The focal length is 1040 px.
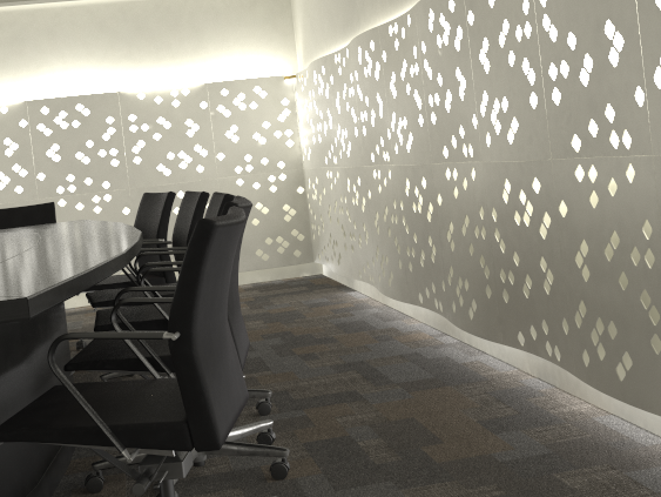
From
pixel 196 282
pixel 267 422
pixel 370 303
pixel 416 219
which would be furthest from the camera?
pixel 370 303

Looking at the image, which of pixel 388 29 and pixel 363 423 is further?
pixel 388 29

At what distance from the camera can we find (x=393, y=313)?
5343 mm

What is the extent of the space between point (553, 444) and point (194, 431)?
122cm

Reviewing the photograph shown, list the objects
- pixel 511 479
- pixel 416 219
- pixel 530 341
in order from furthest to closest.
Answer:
1. pixel 416 219
2. pixel 530 341
3. pixel 511 479

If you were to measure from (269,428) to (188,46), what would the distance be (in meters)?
4.46

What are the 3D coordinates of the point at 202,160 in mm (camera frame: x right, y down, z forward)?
(-867, -597, 7016)

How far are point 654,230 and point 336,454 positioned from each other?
1092 mm

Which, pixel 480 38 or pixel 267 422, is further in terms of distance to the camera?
pixel 480 38

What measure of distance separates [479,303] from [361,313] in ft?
5.35

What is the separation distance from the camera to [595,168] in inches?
113

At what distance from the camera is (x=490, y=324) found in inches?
150

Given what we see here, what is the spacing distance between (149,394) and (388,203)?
296 centimetres

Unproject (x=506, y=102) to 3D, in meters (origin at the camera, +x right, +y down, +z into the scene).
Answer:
(0.61, -0.50, 3.56)

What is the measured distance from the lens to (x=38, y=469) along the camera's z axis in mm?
2796

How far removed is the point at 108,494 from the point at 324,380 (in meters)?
1.26

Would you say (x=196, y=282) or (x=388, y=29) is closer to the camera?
(x=196, y=282)

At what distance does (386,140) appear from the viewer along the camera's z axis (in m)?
4.94

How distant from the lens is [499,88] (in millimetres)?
3399

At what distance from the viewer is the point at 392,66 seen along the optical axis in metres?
4.65

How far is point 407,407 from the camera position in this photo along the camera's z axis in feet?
11.3

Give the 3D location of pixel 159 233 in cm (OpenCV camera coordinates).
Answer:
(-78, -7, 473)

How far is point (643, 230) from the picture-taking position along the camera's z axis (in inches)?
103
